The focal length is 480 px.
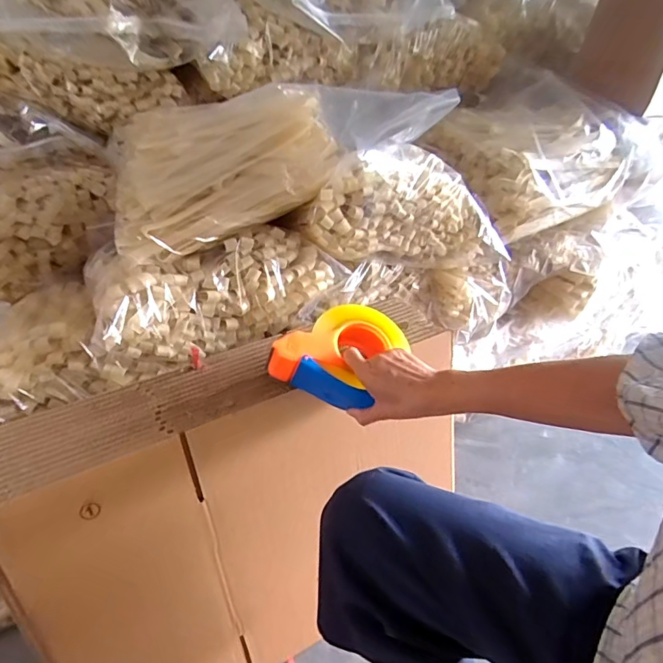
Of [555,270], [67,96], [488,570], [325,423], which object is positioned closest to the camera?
[488,570]

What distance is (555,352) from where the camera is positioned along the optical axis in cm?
122.6

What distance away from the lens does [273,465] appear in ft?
2.092

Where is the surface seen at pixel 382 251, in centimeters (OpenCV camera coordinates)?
(8.6, -13.3, 79.5)

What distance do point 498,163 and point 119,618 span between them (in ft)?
3.045

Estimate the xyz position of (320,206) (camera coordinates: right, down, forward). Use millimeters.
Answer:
(-16, -185, 708)

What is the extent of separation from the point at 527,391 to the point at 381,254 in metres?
0.389

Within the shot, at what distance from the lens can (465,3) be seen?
3.374 ft

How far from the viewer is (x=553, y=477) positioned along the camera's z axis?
39.89 inches

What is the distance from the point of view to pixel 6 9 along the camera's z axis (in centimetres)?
69.3

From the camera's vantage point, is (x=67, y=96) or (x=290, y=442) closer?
(x=290, y=442)

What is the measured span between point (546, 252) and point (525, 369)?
1.713 ft

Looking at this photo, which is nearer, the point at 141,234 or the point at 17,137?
the point at 141,234

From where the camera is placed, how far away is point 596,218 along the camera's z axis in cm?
95.4

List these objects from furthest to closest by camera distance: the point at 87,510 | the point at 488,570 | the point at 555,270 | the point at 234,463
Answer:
the point at 555,270 → the point at 234,463 → the point at 87,510 → the point at 488,570

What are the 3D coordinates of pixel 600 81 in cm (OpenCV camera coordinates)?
(60.8, -56.6, 108.0)

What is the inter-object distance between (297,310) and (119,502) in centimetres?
36.2

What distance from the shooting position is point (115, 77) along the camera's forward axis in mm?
800

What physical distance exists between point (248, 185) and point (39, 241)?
40.2cm

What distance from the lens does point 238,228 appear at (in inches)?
27.22

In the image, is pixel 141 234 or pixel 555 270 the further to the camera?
pixel 555 270

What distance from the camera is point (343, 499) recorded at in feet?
1.753

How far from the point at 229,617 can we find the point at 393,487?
343mm
